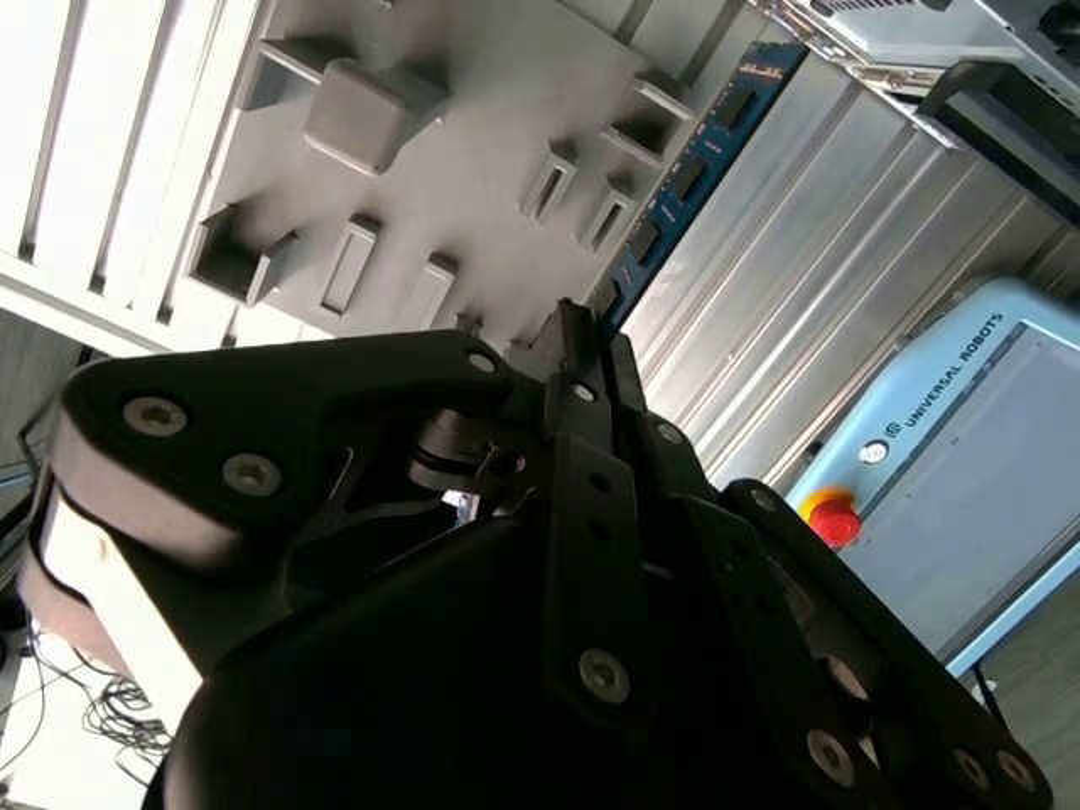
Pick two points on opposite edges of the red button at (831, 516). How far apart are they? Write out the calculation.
Actual size ≈ 3.0 cm
Edge pixels: (823, 501), (848, 543)
Size in the image = √((848 - 823)² + (543 - 501)²) = 49 px
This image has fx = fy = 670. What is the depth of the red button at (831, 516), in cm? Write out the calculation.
Distance = focal length × actual size / size in the image = 670 × 3.0 / 49 = 41.0 cm
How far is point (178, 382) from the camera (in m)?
0.082
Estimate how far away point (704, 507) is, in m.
0.104
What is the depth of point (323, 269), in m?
0.381
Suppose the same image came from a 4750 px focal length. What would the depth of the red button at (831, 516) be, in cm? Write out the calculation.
Distance = focal length × actual size / size in the image = 4750 × 3.0 / 49 = 290.8 cm
